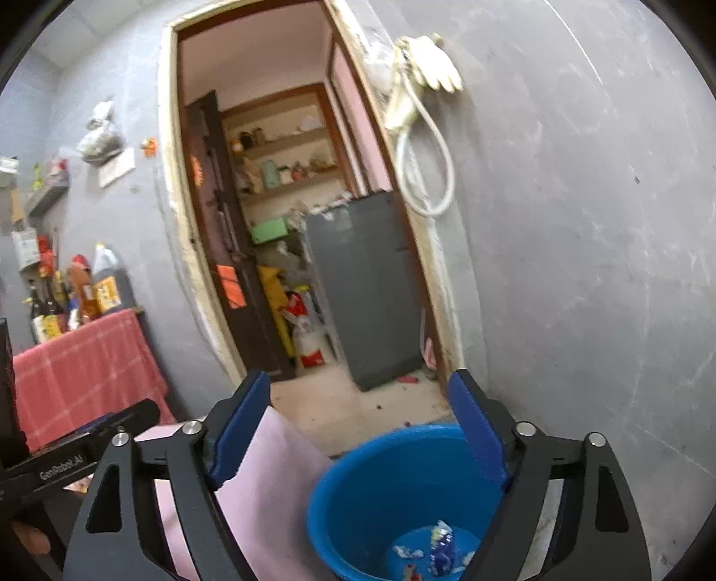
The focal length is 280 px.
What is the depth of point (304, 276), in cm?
176.2
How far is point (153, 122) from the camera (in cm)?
59.8
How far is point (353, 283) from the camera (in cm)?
116.8
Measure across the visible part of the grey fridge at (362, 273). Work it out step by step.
Real span ≈ 82.9 cm
Edges: (344, 206), (391, 380)
Apparent span = sqrt((391 - 344)^2 + (380 - 206)^2) = 180 px
